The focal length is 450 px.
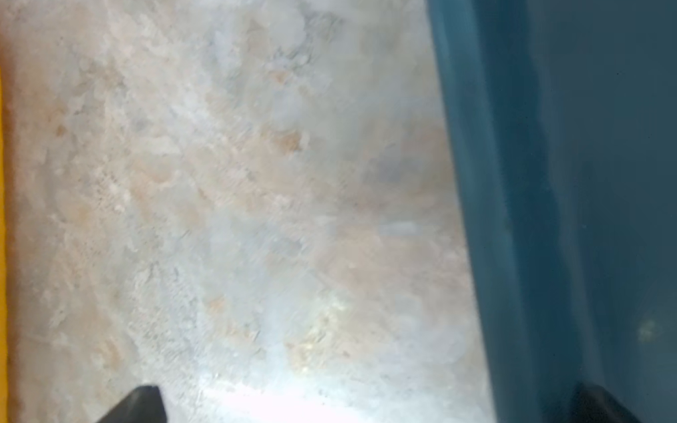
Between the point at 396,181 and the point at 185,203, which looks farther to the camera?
the point at 185,203

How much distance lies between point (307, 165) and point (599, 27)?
86mm

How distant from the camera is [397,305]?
0.440 ft

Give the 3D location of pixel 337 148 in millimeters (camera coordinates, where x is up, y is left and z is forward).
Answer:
(18, 0, 131)

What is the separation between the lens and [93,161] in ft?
0.541

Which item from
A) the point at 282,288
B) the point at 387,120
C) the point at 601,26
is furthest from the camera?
the point at 282,288

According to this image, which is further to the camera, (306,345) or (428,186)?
(306,345)

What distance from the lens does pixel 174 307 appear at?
0.536 ft

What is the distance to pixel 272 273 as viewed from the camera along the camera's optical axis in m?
0.147

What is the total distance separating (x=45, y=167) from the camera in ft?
0.570

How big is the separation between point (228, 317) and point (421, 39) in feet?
0.339

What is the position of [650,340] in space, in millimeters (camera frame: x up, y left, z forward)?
(-30, -78, 111)

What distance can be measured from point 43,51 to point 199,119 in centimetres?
7.0

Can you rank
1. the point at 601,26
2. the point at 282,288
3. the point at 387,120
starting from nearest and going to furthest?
the point at 601,26 < the point at 387,120 < the point at 282,288

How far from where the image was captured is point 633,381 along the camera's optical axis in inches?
4.50

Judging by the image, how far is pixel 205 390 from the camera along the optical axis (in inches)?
6.49

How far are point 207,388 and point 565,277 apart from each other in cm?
12.0

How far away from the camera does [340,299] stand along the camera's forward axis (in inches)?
5.52

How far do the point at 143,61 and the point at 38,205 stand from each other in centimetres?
7.0

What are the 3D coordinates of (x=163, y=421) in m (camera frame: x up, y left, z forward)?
(-0.040, 0.036, 0.103)

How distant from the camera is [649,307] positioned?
110 mm

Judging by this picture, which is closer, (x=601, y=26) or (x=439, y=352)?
(x=601, y=26)

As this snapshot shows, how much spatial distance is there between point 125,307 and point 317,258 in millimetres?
77
